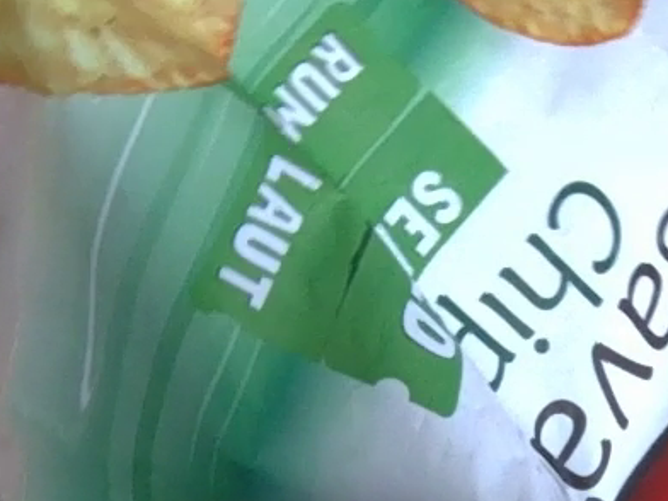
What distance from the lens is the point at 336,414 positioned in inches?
4.91

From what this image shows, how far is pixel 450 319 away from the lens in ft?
0.415

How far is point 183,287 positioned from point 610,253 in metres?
0.051

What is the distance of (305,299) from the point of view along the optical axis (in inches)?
5.00

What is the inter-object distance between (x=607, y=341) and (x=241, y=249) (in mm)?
45

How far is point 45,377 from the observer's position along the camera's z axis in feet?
0.444

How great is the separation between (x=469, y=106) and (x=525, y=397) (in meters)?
0.035

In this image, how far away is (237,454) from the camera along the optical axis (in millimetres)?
128

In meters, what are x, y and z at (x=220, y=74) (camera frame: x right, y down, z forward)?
(-0.012, -0.019, 0.131)

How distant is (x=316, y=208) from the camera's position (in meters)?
0.129

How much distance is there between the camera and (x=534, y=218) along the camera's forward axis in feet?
0.437

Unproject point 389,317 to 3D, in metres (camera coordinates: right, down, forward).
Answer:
(0.006, 0.008, 0.126)

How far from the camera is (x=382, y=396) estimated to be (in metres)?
0.124

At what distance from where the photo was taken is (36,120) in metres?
0.132

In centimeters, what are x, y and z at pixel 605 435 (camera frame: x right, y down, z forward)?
(3.3, 2.2, 13.0)

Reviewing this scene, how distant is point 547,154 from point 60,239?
5.7cm

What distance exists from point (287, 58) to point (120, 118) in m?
0.019
